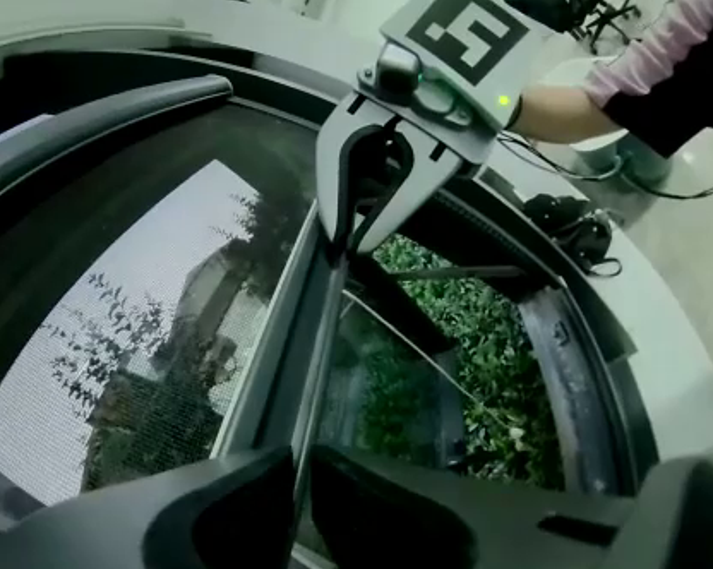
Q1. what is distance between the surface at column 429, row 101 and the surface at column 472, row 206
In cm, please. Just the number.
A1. 38.4

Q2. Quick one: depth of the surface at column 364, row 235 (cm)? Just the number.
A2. 18.1

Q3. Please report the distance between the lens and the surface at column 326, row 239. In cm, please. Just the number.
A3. 17.9

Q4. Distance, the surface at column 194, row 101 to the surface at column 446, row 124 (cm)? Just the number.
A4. 31.2

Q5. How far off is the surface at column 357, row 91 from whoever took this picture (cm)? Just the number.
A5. 16.4

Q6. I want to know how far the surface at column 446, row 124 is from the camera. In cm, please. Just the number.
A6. 16.0

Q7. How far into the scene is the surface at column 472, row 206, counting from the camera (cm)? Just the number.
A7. 48.8

